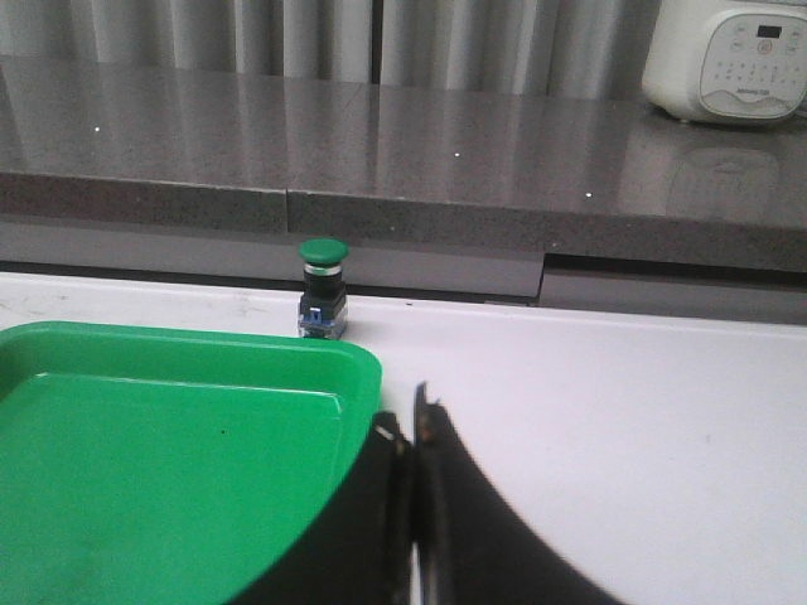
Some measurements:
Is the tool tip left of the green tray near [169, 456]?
No
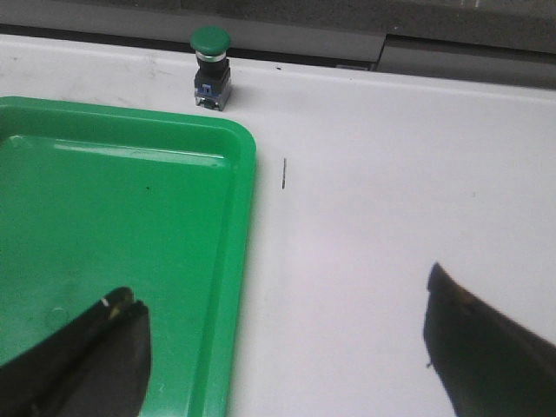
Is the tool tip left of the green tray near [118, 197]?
No
